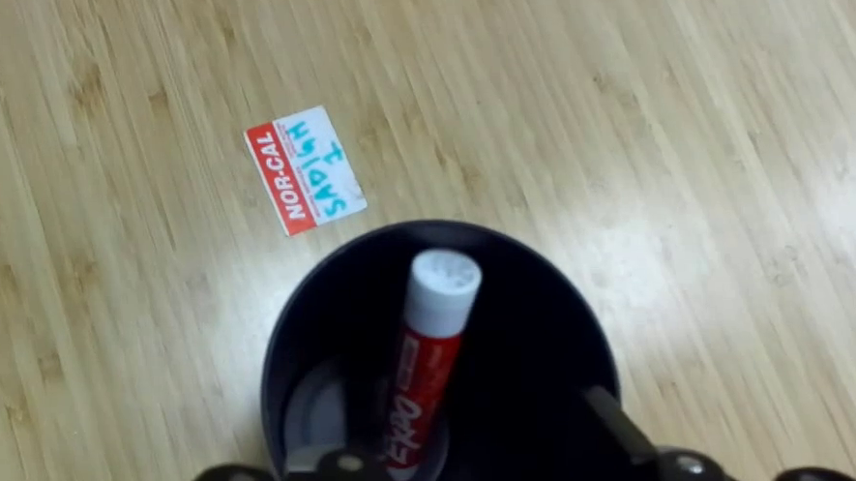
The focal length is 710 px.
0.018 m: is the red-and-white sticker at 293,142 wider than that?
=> yes
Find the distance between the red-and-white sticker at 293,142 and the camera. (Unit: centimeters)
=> 30.3 cm
